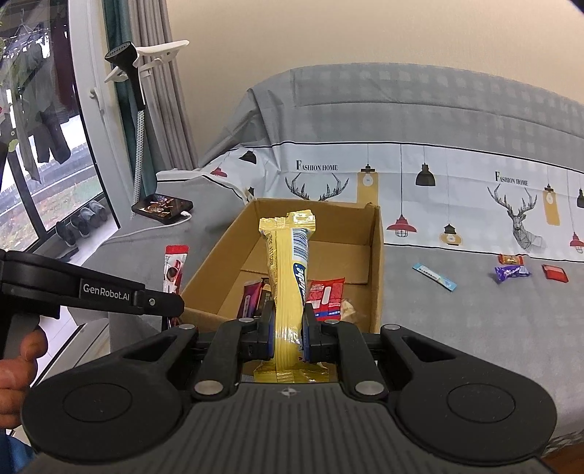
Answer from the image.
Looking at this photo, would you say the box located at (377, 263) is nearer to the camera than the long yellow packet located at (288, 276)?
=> no
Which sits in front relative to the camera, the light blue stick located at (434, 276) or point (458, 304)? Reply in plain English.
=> Measured from the camera, the closer of the light blue stick located at (434, 276) and point (458, 304) is point (458, 304).
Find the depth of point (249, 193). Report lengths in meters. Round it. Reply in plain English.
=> From where the picture was taken, point (249, 193) is about 0.70 meters away.
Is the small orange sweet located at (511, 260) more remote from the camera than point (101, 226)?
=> no
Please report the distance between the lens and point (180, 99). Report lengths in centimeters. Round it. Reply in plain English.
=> Point (180, 99) is at a depth of 102 centimeters.
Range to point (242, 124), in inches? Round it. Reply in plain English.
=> Point (242, 124) appears at a camera distance of 33 inches.
